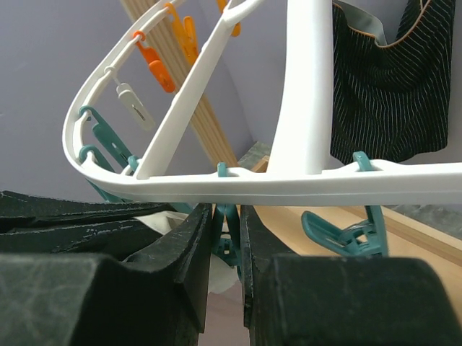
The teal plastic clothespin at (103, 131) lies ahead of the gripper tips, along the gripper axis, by 0.069 metres.
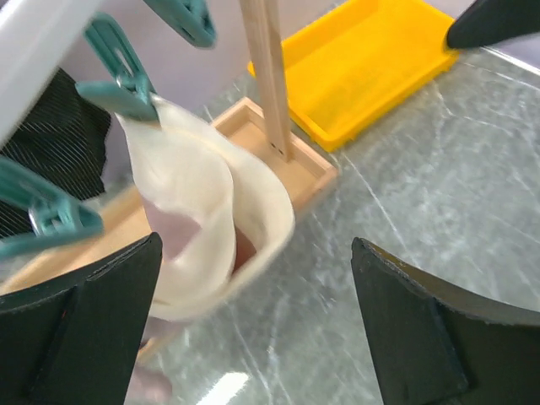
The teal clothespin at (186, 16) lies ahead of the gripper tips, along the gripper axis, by 0.092 metres.
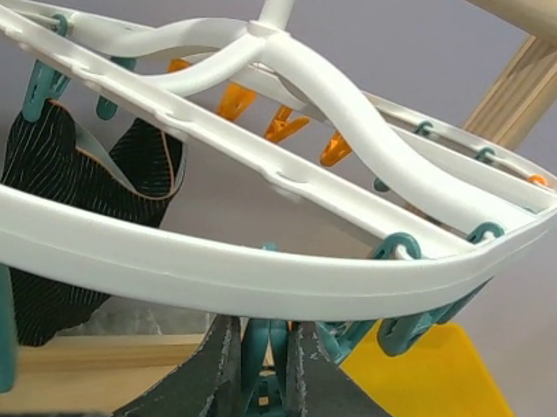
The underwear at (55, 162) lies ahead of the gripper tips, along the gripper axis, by 0.233 metres.
